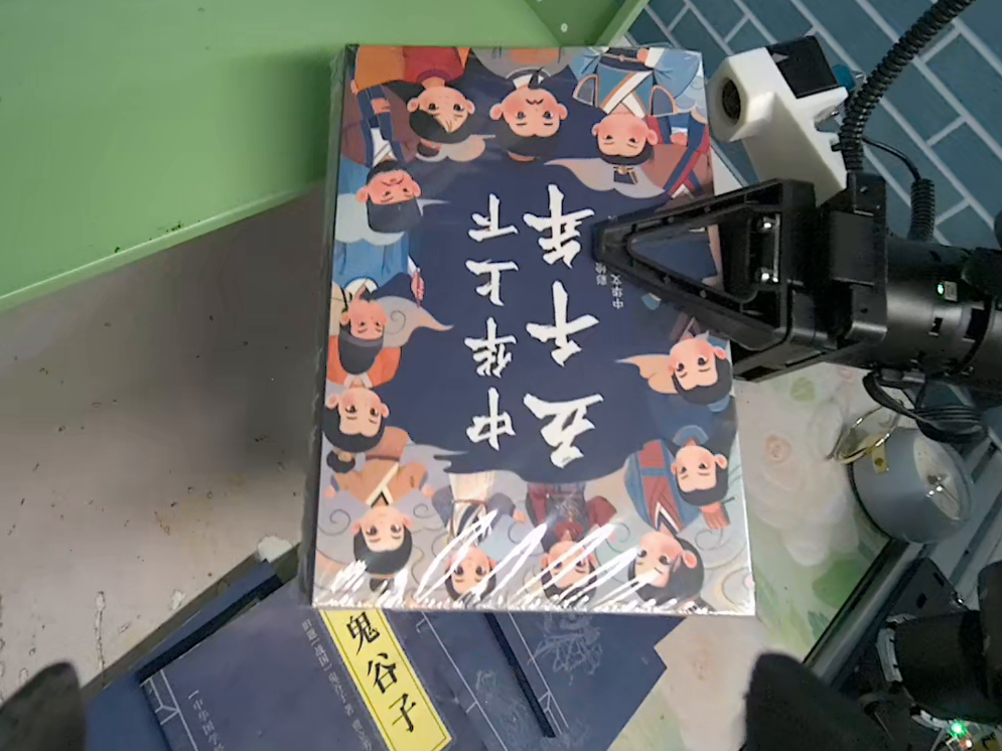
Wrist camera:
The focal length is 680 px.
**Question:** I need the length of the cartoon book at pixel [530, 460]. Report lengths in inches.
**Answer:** Best guess, 8.9 inches.

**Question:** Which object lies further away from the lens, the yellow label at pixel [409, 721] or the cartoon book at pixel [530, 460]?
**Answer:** The yellow label, by depth.

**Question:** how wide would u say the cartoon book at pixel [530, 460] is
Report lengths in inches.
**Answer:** Around 6.1 inches across.

